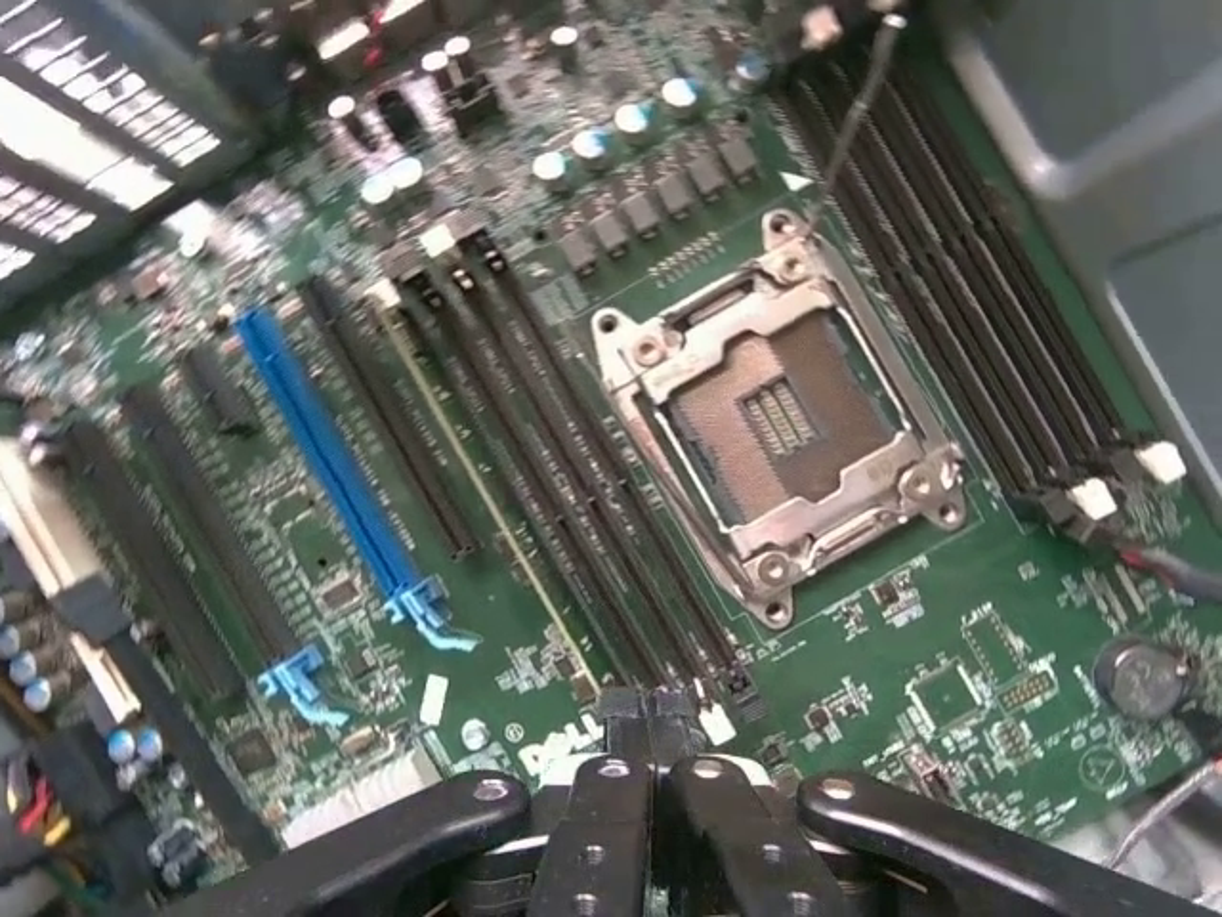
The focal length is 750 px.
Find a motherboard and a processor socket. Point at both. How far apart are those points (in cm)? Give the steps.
Motherboard: pixel (527, 400), depth ≈ 21.4 cm
Processor socket: pixel (774, 409), depth ≈ 21.2 cm
Gap in the image plane ≈ 7.0 cm
Depth gap = 21.4 - 21.2 = 0.2 cm
Straight-line distance = √(gap in the image plane² + depth gap²) = √(7.0² + 0.2²) = 7.0 cm
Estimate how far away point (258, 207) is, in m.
0.220
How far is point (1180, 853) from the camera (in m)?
0.227
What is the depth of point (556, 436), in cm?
21.2
